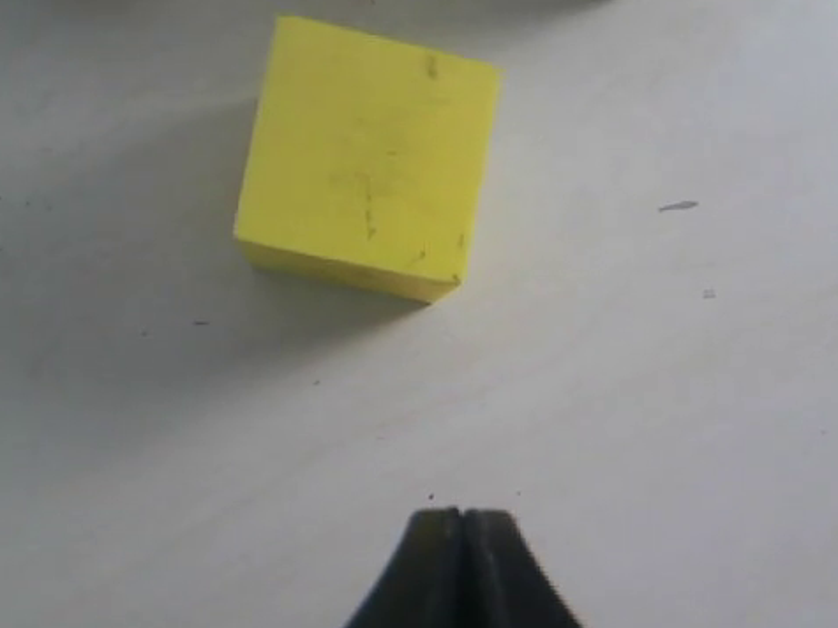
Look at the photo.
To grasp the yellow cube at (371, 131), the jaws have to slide left.
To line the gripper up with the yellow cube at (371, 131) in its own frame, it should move 1.0in to the left and 1.7in up.
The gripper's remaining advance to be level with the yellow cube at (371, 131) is 5.2in.
